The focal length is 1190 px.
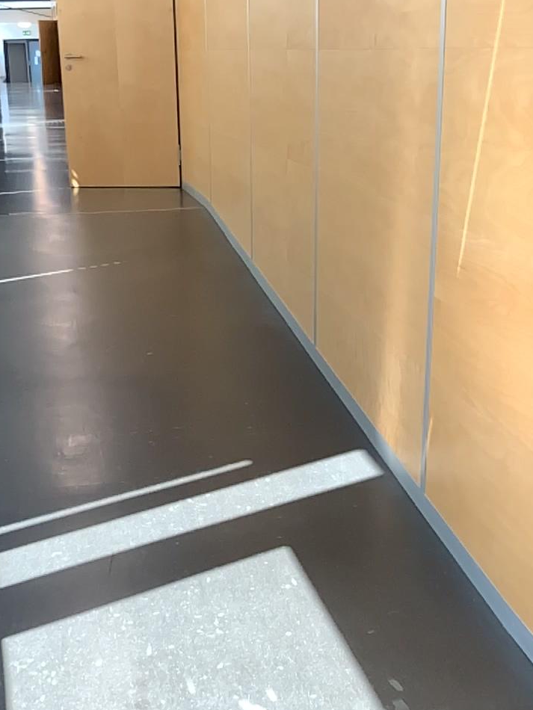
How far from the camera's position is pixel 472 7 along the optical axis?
3401 mm

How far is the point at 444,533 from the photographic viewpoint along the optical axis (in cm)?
387

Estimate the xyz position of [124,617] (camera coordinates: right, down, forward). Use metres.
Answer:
(-0.41, 0.76, 3.39)

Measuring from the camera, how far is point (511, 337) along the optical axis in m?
3.27

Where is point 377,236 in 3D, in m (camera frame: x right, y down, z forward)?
(0.40, -0.42, 4.39)

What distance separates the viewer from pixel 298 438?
184 inches

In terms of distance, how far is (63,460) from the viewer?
4.44 metres

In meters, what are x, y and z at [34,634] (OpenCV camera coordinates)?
(-0.65, 0.79, 3.29)

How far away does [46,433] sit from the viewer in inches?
185

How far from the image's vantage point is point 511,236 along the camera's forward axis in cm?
322

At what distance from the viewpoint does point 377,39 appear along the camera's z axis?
4.35 m

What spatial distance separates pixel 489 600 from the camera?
3.46 metres
